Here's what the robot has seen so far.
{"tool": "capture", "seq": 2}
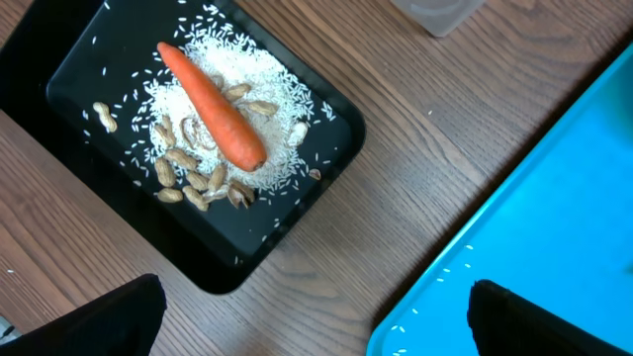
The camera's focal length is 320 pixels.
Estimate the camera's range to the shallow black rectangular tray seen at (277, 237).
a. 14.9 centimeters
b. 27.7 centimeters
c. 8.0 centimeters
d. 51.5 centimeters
b
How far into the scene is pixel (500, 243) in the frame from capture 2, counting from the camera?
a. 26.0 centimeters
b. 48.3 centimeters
a
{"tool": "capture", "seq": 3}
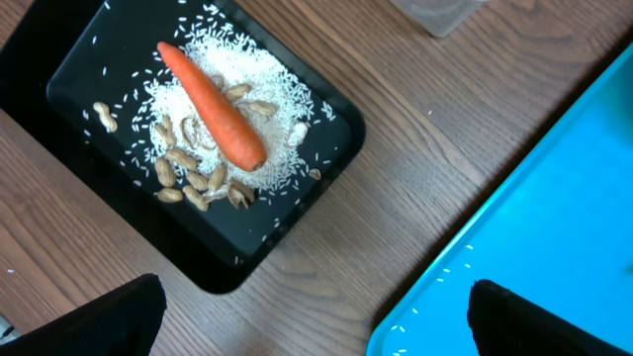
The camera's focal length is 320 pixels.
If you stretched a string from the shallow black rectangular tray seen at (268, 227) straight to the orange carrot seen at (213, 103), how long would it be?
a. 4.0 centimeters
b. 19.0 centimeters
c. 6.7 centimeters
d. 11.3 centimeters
d
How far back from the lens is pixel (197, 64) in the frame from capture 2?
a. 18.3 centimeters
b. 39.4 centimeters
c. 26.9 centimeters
c
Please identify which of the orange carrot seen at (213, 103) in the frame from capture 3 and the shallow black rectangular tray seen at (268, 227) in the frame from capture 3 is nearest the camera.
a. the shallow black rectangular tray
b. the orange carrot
b
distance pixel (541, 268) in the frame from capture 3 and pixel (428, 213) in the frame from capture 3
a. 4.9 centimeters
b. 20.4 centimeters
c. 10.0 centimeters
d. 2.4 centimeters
c
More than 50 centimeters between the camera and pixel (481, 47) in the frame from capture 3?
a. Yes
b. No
b
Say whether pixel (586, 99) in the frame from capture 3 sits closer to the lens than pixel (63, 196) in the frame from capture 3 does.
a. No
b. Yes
b
